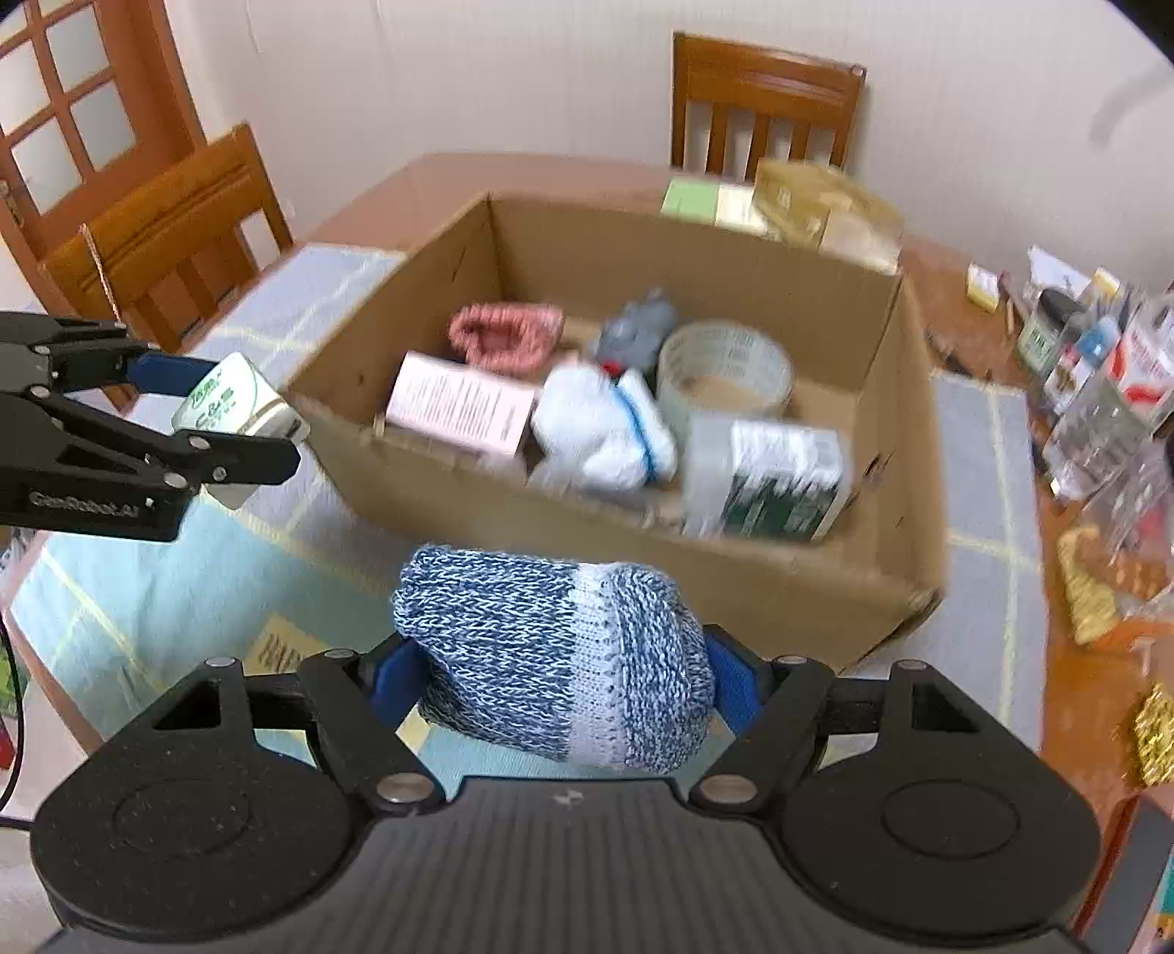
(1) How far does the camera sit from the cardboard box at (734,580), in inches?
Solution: About 7.5 in from the camera.
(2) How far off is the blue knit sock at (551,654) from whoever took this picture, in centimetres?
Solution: 10.8 cm.
